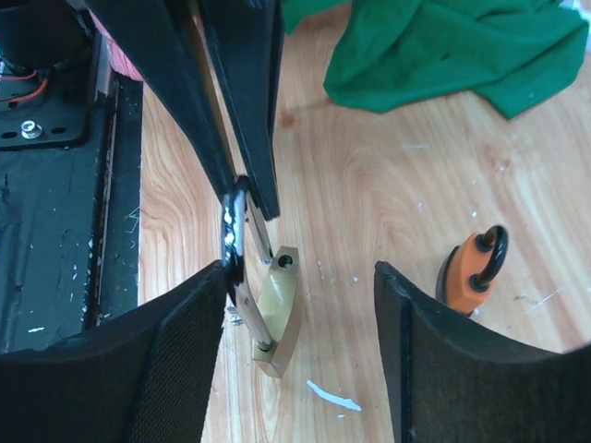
* **the surface at (174, 29) distance from lens:** 9.8 centimeters
* **closest between the surface at (261, 198) and the surface at (367, 267):** the surface at (261, 198)
* **camera depth of the surface at (70, 161):** 30.4 centimeters
* **deeper object, the surface at (360, 386) vs the surface at (186, 75):** the surface at (360, 386)
* **dist the surface at (553, 184) to the surface at (70, 161):** 36.6 centimeters
* **direct distance the surface at (360, 386)–the surface at (174, 29):** 20.5 centimeters
